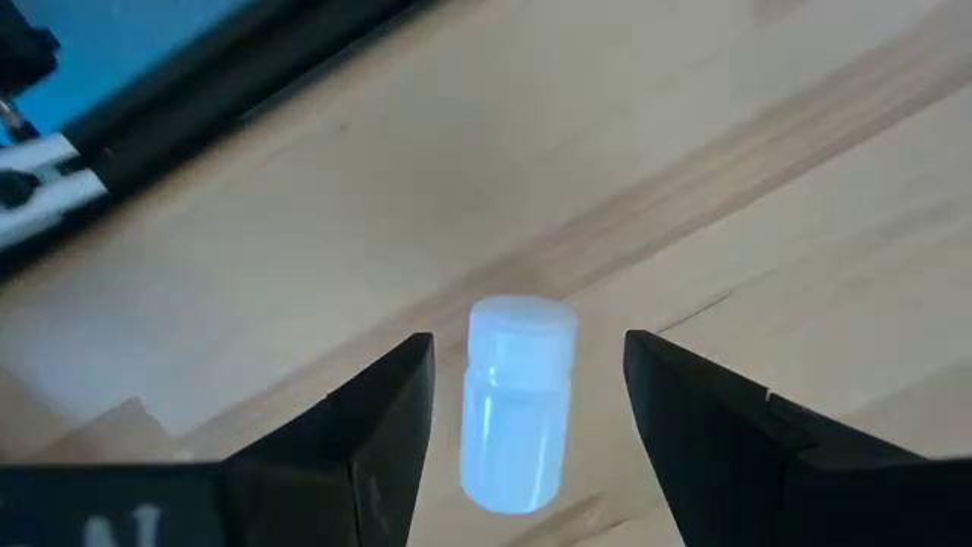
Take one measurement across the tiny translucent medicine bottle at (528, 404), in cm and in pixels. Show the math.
Actual span ≈ 3.2 cm
Edge pixels: (463, 400), (569, 408)
Span in pixels = √((569 - 463)² + (408 - 400)²) = 106 px
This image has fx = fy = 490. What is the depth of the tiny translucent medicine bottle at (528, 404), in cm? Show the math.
Depth = focal length × actual span / span in pixels = 490 × 3.2 / 106 = 14.8 cm
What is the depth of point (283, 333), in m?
0.167
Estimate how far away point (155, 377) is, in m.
0.170
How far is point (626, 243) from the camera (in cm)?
16.2
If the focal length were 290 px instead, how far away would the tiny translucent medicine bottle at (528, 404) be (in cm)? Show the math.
Depth = focal length × actual span / span in pixels = 290 × 3.2 / 106 = 8.8 cm
